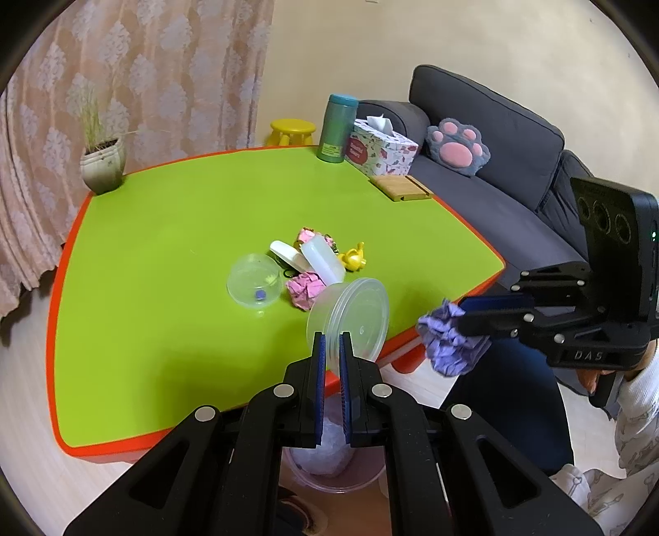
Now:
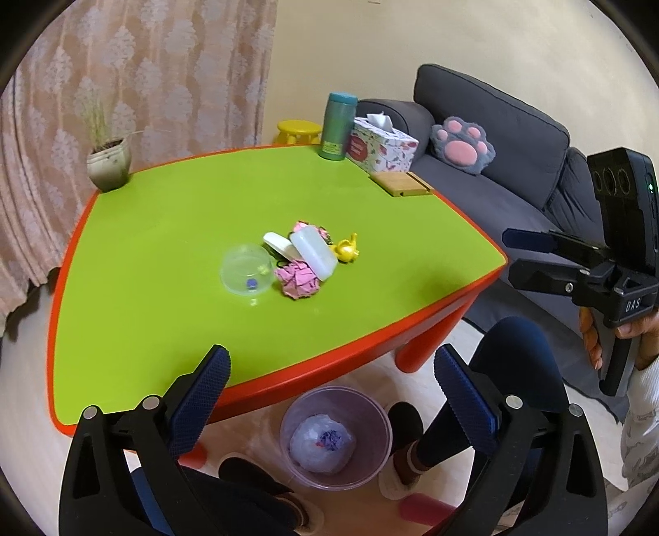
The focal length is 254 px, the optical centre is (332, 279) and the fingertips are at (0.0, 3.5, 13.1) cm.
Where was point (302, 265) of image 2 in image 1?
[313, 277]
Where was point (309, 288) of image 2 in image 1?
[320, 300]
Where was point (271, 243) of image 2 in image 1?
[278, 252]
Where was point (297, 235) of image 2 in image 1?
[308, 246]
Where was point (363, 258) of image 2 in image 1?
[370, 266]
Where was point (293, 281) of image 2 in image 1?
[304, 293]
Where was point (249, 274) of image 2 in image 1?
[257, 286]
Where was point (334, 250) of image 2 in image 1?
[341, 259]
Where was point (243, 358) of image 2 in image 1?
[254, 373]
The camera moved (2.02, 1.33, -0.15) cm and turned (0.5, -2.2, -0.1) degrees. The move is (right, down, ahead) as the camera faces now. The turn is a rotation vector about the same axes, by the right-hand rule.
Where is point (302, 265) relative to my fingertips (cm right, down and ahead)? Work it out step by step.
In image 1: (313, 277)
Lens distortion: small
Corrected for the turn = (313, 277) rotated by (-0.5, 2.2, 0.1) degrees = (323, 279)
Shift in x = 323 - 302 = 21 px
Pixels from centre = 323 - 332 = -9 px
Depth = (focal length * move right - pixels from centre * move ahead) / shift = (254 * 2.02 - (-9) * (-0.15)) / 21 = (513.08 - 1.35) / 21 = 511.73 / 21 = 24.4 cm
Right of the camera = (x - centre x) * depth / focal length = (302 - 332) * 24.4 / 254 = -2.9 cm
Down from the camera = (y - centre y) * depth / focal length = (265 - 279) * 24.4 / 254 = -1.3 cm
Offset = (right, down, depth) - fingertips = (-2.9, -1.3, 24.4) - (0.0, 3.5, 13.1) = (-2.9, -4.8, 11.3) cm
Between the fingers? no
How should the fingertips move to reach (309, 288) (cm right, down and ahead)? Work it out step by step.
In image 1: (320, 300)
Lens distortion: small
Corrected for the turn = (320, 300) rotated by (-0.5, 2.2, 0.1) degrees = (330, 302)
Shift in x = 330 - 309 = 21 px
Pixels from centre = 330 - 332 = -2 px
Depth = (focal length * move right - pixels from centre * move ahead) / shift = (254 * 2.02 - (-2) * (-0.15)) / 21 = (513.08 - 0.3) / 21 = 512.78 / 21 = 24.4 cm
Right of the camera = (x - centre x) * depth / focal length = (309 - 332) * 24.4 / 254 = -2.2 cm
Down from the camera = (y - centre y) * depth / focal length = (288 - 279) * 24.4 / 254 = 0.9 cm
Offset = (right, down, depth) - fingertips = (-2.2, 0.9, 24.4) - (0.0, 3.5, 13.1) = (-2.2, -2.6, 11.3) cm
Between the fingers? no
